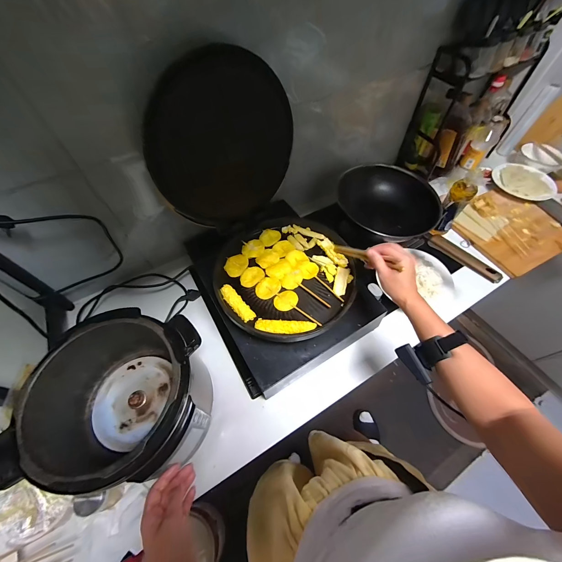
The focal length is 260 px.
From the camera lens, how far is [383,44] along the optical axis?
0.649m

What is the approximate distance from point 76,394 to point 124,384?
0.093 meters

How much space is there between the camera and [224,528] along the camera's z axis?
0.963 metres

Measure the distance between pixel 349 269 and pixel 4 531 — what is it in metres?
0.810

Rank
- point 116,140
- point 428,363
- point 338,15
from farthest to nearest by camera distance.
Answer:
point 338,15 → point 116,140 → point 428,363

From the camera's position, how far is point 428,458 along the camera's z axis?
1.146 m

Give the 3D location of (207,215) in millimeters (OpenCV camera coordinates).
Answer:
(-175, -156, 611)

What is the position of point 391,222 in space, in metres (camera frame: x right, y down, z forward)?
(0.343, -0.181, 0.796)

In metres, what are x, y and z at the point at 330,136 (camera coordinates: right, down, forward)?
(0.171, -0.498, 0.884)

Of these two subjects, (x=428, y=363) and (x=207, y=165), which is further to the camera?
(x=207, y=165)

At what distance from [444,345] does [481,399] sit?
82 mm

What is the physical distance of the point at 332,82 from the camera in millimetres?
771

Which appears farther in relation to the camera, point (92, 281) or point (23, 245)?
point (92, 281)

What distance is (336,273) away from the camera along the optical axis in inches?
24.10

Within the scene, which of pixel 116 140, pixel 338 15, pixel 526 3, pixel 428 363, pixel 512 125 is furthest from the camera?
pixel 512 125

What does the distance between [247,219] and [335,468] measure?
0.563m

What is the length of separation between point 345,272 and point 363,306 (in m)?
0.102

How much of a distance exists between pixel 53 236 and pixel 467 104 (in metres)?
1.296

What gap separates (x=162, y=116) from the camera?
0.456m

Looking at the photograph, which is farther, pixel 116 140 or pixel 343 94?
pixel 343 94

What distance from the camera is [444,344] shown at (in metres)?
0.400

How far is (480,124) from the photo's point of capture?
89.6cm

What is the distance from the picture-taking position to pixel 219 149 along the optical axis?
1.806 ft
